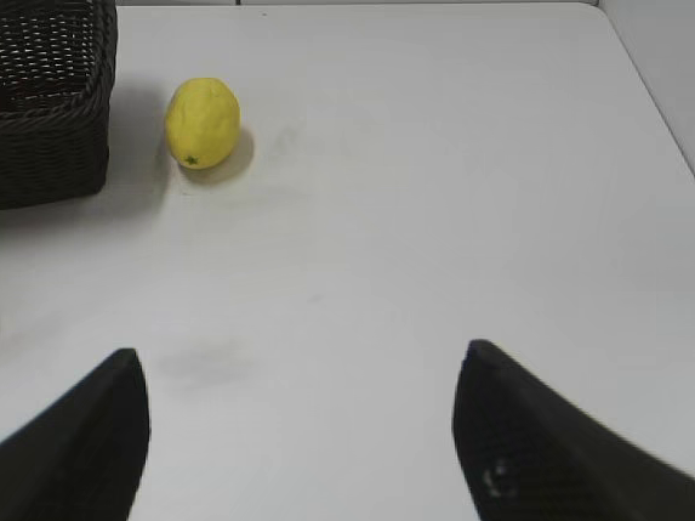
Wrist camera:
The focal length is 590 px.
The sideways correction needed to align the end effector with the basket @ (38, 152) is 18.2 cm left.
